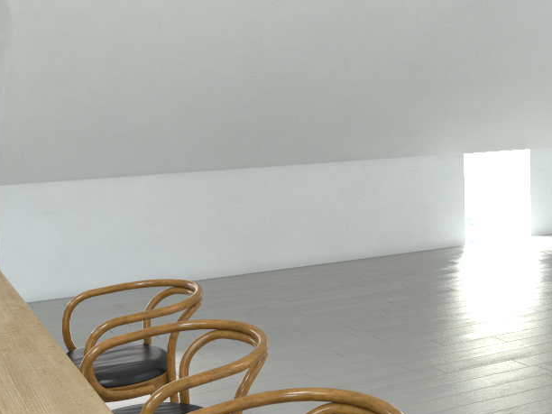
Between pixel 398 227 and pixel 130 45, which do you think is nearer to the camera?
pixel 130 45

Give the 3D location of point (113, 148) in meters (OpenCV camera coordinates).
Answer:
(-1.22, -0.44, 5.95)

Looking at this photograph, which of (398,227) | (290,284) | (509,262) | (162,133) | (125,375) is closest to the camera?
(125,375)

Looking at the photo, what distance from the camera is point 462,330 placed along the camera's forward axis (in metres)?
4.97

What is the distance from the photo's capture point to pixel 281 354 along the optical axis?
182 inches

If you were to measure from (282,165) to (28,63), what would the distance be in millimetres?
2673

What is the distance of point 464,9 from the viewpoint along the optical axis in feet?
18.8

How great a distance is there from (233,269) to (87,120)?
6.45 ft

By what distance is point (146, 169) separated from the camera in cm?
635

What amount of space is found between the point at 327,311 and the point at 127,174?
199cm

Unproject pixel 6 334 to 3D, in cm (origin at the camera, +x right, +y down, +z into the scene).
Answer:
(-75, 35, 223)

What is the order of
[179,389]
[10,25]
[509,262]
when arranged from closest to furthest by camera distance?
[179,389], [10,25], [509,262]

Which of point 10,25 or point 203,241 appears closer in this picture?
point 10,25

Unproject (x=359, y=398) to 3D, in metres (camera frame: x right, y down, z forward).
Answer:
(0.19, 0.44, 1.87)

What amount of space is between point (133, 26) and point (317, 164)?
2.68 metres

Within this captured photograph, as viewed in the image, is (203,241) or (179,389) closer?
(179,389)

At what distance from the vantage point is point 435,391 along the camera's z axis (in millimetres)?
3939

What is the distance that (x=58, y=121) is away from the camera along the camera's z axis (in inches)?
215

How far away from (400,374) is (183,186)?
9.69 feet

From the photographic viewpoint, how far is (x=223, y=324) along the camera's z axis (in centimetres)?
257

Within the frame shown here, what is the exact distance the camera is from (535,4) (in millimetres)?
5952

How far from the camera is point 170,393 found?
208 centimetres

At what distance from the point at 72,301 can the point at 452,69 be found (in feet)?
13.7
